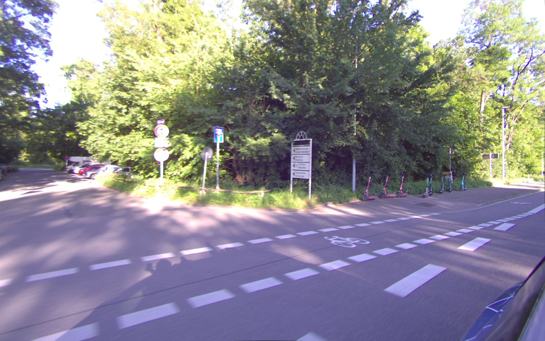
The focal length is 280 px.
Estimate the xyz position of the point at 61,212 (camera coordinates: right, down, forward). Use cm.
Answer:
(-666, 140, 904)

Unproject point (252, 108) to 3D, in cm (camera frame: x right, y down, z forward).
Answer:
(-78, -273, 1355)

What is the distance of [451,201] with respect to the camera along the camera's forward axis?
1290 cm

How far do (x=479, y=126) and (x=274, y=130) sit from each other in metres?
19.4

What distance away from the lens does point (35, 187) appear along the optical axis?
61.9 ft

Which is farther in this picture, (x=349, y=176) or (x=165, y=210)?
(x=349, y=176)

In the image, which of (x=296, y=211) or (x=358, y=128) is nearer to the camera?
(x=296, y=211)

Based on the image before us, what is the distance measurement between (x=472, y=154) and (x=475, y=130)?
1.91 m

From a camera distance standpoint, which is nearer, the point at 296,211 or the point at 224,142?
the point at 296,211

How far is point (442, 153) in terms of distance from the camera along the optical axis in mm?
19896

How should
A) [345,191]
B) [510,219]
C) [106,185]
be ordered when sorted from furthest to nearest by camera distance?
[106,185] > [345,191] > [510,219]

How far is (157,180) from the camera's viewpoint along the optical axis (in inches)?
606

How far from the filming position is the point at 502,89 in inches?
1497

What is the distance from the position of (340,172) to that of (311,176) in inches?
69.9

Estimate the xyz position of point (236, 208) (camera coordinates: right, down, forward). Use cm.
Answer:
(-115, 144, 1018)

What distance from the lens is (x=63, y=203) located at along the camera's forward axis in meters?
11.1

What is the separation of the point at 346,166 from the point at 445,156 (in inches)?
454

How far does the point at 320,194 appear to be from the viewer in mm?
11736

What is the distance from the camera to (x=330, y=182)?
1385cm

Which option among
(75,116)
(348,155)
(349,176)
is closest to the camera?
(349,176)

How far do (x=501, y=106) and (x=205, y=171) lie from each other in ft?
145

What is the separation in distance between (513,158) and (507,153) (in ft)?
3.41

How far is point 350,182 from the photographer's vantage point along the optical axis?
1406 centimetres
